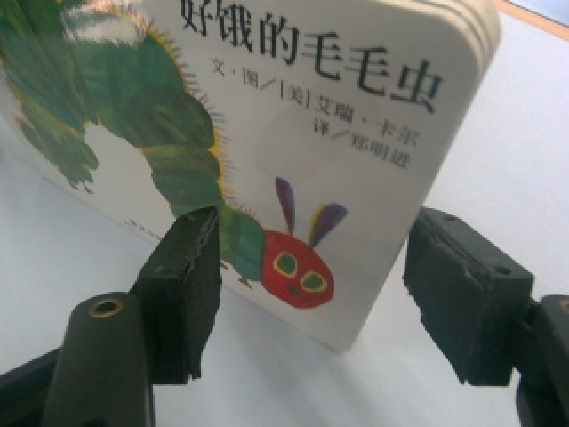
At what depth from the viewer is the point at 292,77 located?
6.7 cm

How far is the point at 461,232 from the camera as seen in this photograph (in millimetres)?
84

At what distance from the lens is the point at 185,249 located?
7.7 cm

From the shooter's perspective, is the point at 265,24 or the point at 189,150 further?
the point at 189,150

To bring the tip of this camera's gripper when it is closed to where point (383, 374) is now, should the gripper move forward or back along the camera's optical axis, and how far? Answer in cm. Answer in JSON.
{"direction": "forward", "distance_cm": 3.3}

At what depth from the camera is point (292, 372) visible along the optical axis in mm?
145

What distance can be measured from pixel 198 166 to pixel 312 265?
1.83 inches

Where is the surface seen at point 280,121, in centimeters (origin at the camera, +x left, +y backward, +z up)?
(0.1, -7.5, 1.8)

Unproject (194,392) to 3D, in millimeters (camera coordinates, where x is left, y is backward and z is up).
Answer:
(33, -140, -65)

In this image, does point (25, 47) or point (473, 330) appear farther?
point (25, 47)

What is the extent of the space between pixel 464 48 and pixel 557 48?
307 mm

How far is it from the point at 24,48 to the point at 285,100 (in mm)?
95

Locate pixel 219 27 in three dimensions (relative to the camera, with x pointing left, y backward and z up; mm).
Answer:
(12, -73, 35)

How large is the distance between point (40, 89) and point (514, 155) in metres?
0.228

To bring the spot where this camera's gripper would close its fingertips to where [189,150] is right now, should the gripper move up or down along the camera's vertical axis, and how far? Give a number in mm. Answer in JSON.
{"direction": "up", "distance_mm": 22}

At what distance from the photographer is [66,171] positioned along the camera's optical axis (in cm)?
17.8

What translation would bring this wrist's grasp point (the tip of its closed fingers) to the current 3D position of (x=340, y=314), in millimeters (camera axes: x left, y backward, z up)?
(-11, -14, -26)

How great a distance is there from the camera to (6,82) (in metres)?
0.143

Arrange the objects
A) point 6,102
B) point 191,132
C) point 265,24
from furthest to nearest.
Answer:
point 6,102
point 191,132
point 265,24

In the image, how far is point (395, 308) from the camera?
0.161 meters

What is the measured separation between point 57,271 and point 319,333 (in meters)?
0.117

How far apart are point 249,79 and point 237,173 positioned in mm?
25

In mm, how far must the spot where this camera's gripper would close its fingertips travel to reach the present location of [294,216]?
23

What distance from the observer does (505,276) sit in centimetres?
6.8

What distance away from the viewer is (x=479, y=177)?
8.09 inches

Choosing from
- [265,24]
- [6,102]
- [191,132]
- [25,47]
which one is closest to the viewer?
[265,24]

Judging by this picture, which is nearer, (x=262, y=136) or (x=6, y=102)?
(x=262, y=136)
